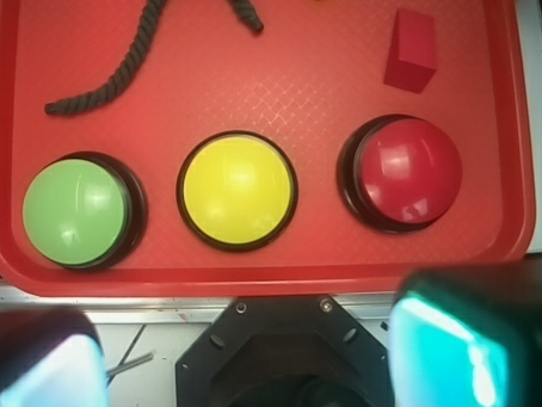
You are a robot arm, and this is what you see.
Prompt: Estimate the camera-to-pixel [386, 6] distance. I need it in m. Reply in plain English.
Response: 0.311m or so.

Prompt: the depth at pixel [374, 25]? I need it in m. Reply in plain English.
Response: 0.309m from the camera.

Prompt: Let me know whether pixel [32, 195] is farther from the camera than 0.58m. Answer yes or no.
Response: No

